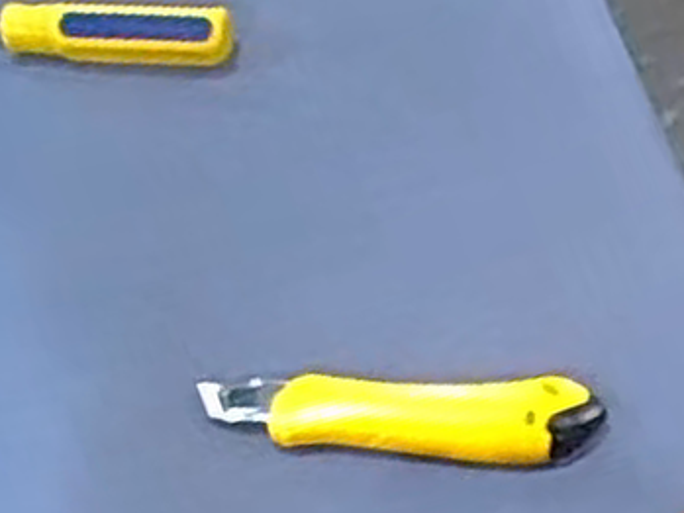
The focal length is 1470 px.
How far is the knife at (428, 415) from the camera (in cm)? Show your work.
Opposite edges: (208, 420), (606, 422)
Actual size parallel to the image plane ≈ 16.8 cm
Size in pixels = √((606 - 208)² + (422 - 420)²) = 398 px
Distance from the camera = focal length × actual size / size in pixels = 1470 × 16.8 / 398 = 62.1 cm
